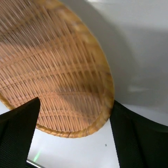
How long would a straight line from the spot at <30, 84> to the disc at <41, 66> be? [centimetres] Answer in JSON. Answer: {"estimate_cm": 3.4}
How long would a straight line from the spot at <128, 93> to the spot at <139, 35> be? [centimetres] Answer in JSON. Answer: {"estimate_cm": 5.5}
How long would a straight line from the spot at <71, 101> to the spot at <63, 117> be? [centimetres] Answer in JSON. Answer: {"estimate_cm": 3.1}
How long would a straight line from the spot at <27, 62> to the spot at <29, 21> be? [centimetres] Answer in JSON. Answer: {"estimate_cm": 4.4}
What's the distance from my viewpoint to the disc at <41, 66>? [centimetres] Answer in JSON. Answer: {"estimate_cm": 14.0}
